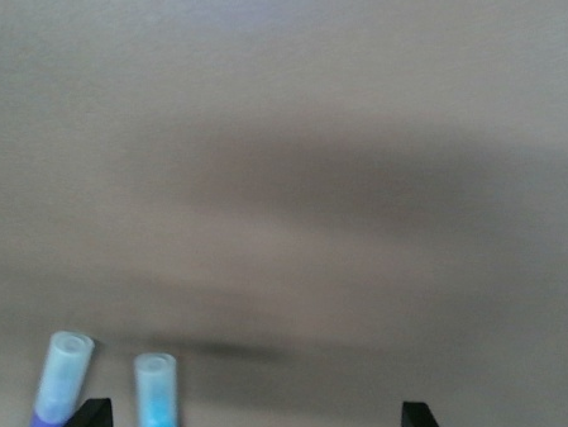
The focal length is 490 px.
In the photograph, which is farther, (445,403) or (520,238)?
(445,403)

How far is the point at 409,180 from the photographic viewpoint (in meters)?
0.180

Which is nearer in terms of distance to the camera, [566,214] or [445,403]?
[566,214]

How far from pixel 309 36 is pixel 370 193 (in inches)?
2.31

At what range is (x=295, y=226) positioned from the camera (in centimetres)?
18.5

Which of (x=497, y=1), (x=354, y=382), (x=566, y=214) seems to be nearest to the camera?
(x=497, y=1)

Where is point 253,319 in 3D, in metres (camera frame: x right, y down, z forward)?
(-0.012, 0.043, 0.197)

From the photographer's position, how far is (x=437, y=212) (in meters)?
0.183

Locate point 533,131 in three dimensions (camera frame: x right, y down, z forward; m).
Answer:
(0.089, -0.029, 0.174)

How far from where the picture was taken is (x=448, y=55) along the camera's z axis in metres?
0.167

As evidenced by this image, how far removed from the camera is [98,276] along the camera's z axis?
191 mm

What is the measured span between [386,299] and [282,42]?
0.342ft

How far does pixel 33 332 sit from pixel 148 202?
7.6 cm

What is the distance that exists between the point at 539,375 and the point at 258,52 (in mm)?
176

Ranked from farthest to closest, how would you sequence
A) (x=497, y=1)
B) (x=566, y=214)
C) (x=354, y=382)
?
(x=354, y=382) → (x=566, y=214) → (x=497, y=1)

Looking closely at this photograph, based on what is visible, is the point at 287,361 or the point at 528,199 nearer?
the point at 528,199

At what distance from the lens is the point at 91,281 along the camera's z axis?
19.2 centimetres

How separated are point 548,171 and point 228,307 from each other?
0.132 m

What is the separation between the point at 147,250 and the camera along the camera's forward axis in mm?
188

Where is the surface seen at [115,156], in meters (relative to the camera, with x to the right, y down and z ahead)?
(-0.060, -0.020, 0.177)

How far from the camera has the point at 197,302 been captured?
0.194 metres

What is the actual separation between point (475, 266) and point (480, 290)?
0.011 m

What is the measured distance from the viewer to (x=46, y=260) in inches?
7.45
